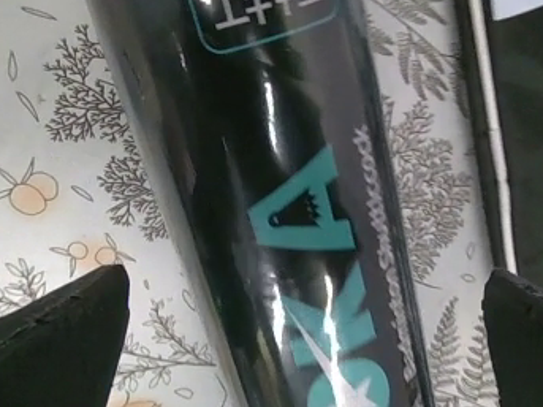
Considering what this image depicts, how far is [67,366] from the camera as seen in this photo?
4.54 inches

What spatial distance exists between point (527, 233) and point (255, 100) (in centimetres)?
13.9

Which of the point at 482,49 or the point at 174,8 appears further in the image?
the point at 482,49

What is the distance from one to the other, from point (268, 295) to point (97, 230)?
0.248ft

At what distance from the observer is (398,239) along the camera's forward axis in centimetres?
16.8

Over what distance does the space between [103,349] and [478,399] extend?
7.74 inches

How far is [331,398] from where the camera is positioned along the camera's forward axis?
16.7 cm

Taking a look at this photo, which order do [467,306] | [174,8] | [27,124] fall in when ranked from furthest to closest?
1. [467,306]
2. [27,124]
3. [174,8]

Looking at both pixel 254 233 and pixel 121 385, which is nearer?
pixel 254 233

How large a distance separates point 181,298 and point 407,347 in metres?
0.083

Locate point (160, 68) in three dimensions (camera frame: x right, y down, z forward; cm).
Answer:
(-2.4, -2.9, 13.4)

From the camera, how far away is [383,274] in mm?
162

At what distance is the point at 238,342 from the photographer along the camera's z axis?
165mm

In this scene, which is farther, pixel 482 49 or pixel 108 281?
pixel 482 49

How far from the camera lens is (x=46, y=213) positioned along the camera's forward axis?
7.74 inches

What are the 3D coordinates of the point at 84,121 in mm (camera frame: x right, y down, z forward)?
(-56, -25, 190)

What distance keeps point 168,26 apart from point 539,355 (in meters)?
0.097

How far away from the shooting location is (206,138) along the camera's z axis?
0.138m

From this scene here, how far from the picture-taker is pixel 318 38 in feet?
0.442

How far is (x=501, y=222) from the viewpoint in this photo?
223 mm

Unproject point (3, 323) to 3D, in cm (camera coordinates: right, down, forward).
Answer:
(-4.5, 2.0, 10.7)

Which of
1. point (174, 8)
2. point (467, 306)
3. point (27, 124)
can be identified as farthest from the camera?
point (467, 306)

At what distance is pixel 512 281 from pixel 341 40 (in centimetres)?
6.5
